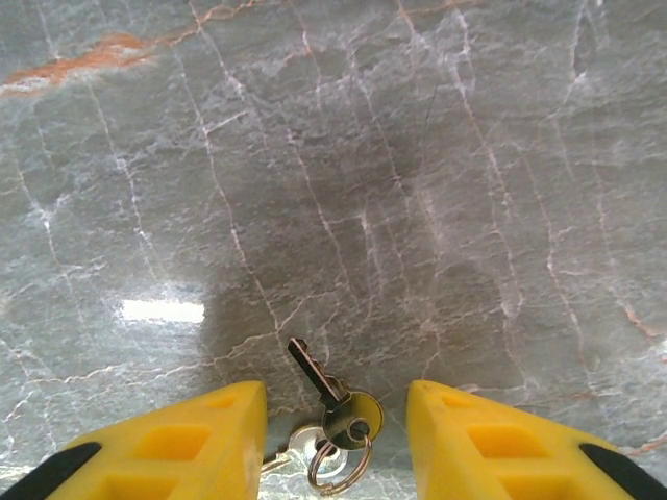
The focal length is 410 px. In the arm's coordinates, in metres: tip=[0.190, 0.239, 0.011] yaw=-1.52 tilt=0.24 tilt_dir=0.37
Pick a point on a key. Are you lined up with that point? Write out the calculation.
Key: pixel (331, 391)
Where the gripper would land: (339, 399)
Offset right in the image ≈ -0.002 m
Offset up in the image ≈ 0.003 m
Image right, in the arm's axes = (cos(yaw), sin(yaw)) = (cos(-1.52), sin(-1.52)) = (0.051, -0.999)
Image up, in the arm's axes = (-sin(yaw), cos(yaw)) = (0.999, 0.051)
Move = offset right * image right + offset up * image up = -0.002 * (0.051, -0.999) + 0.003 * (0.999, 0.051) = (0.003, 0.002) m
Goal = tip + move = (0.190, 0.239) + (0.003, 0.002) = (0.193, 0.241) m
Distance to move = sqrt(0.003^2 + 0.002^2) = 0.004 m
Lined up (within 0.02 m)? 0.004 < 0.02, so yes
